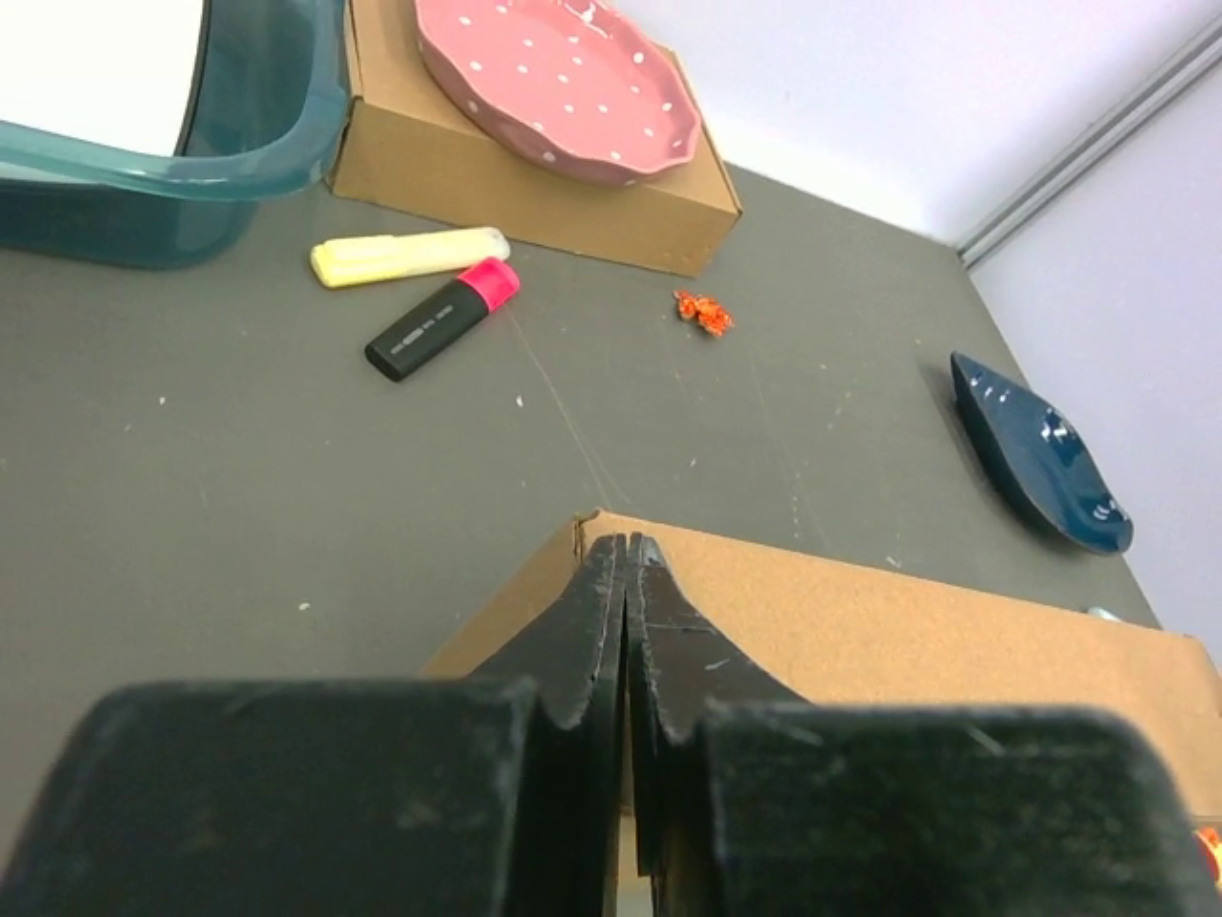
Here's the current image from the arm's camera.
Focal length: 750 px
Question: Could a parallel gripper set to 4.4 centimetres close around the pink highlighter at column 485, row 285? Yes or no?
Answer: Yes.

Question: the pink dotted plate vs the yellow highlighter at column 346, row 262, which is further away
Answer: The pink dotted plate.

